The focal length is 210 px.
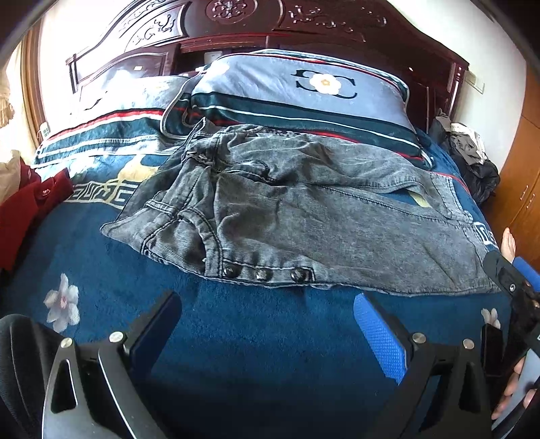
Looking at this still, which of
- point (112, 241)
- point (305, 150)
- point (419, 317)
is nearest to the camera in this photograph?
point (419, 317)

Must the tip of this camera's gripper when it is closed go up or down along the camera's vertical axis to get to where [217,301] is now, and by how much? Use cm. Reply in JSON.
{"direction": "down", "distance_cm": 3.0}

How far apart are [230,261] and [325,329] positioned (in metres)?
0.11

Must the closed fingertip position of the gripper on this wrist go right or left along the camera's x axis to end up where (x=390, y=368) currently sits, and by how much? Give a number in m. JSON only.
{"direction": "right", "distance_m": 0.050}

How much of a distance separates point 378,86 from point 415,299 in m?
0.58

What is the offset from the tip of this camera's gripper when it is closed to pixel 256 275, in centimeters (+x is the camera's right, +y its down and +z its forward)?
(-0.9, 0.5, 5.7)

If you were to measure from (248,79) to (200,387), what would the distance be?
2.004ft

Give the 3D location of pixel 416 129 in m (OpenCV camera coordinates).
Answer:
(0.511, -0.348, 0.504)

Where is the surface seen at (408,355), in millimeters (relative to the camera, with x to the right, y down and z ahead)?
(52, 45, 53)

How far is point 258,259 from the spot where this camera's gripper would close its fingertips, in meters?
0.07

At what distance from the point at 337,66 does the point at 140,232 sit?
2.189 feet

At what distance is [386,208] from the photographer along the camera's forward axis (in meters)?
0.30

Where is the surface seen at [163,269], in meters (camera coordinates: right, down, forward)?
(-0.110, 0.040, 0.201)

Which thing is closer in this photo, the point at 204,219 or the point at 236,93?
the point at 204,219

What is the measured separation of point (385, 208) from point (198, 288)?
29.8 centimetres

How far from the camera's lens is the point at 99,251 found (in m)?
0.20

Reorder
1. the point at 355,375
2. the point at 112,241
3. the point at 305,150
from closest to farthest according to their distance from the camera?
the point at 355,375
the point at 112,241
the point at 305,150

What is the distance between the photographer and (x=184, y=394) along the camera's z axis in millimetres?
119

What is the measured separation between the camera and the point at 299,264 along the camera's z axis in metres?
0.19

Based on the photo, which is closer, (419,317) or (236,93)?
(419,317)

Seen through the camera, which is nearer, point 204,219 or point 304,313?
point 304,313

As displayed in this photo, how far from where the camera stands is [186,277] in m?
0.20

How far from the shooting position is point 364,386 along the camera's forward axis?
13.0 cm

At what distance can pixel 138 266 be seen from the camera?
0.653 feet

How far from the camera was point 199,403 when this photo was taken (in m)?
0.12

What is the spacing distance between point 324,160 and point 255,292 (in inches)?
10.92

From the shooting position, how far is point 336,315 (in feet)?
0.60
